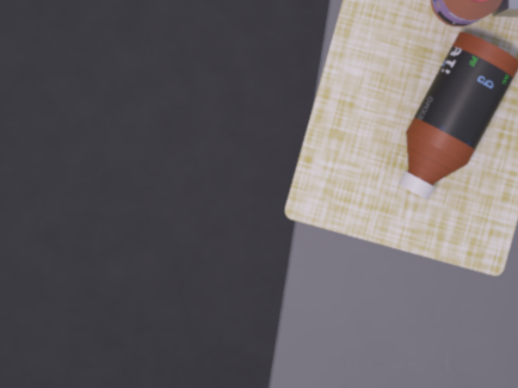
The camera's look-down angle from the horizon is 84 deg.
